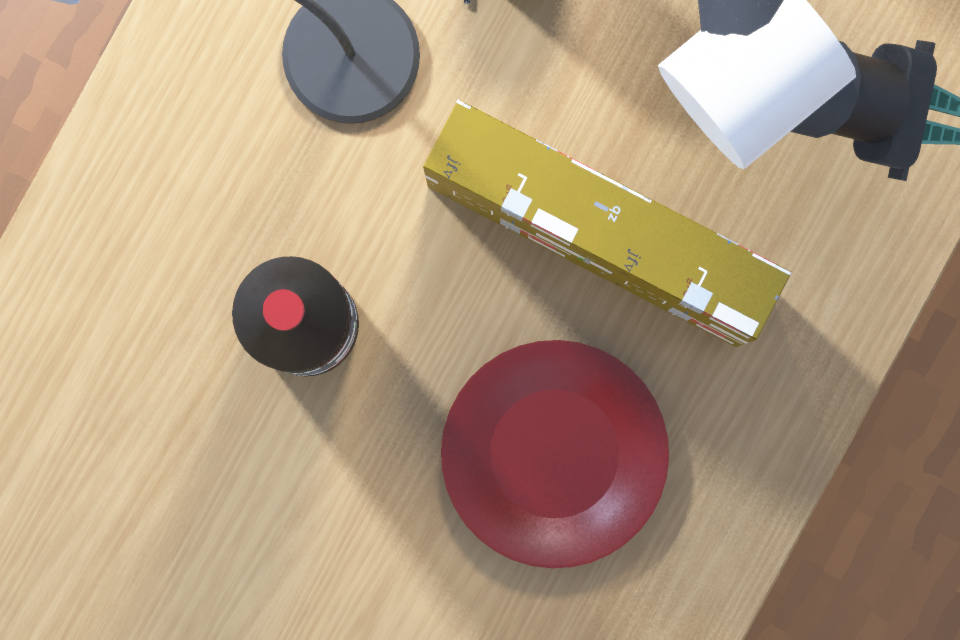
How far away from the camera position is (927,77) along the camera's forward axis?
7.776 feet

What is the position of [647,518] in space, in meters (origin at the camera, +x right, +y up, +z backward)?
(0.139, -0.164, -2.646)

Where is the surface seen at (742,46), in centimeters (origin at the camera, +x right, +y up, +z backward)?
(18.4, 19.2, -224.1)

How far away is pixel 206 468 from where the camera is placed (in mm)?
2670

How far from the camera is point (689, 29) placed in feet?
8.799

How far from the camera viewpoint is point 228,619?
2665 millimetres

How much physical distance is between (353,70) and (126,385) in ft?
1.065

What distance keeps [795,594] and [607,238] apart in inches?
43.19

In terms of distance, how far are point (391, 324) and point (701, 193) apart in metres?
0.282

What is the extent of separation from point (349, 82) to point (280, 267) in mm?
288

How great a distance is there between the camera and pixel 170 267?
267.6cm

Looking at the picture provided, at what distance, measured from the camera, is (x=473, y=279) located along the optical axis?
105.31 inches

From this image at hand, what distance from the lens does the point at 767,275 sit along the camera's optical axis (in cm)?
246.4

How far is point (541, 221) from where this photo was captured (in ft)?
8.089
